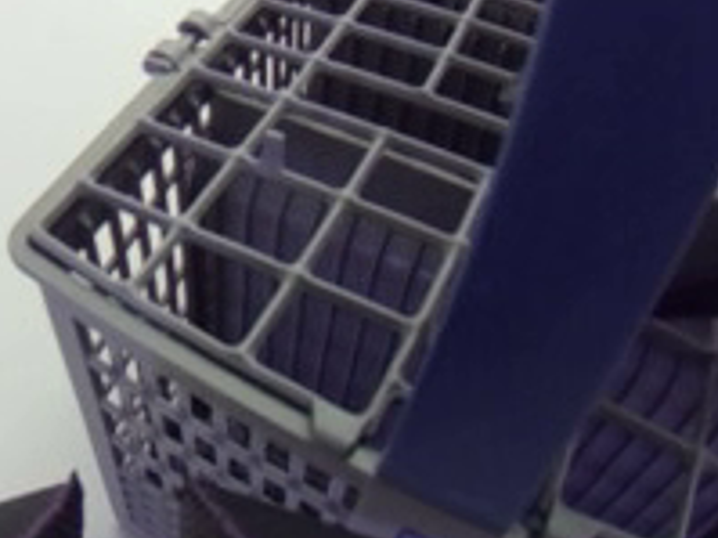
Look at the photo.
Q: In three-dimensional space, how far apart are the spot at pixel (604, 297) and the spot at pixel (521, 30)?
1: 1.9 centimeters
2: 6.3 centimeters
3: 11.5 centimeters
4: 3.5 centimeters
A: 3: 11.5 centimeters
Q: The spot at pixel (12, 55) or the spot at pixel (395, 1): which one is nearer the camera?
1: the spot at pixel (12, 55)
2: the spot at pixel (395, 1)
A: 2: the spot at pixel (395, 1)
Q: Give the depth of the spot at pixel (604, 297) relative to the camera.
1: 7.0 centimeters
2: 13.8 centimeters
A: 1: 7.0 centimeters
